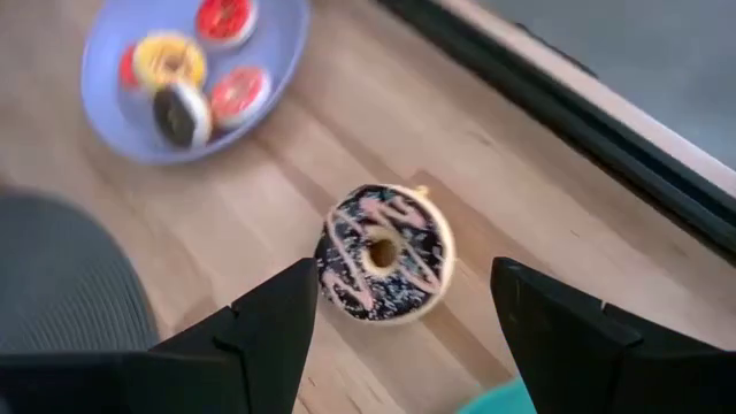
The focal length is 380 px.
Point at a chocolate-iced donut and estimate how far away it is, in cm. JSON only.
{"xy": [384, 254], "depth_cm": 21.5}
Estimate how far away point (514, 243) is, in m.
0.22
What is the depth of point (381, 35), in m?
0.28
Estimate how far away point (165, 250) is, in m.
0.28
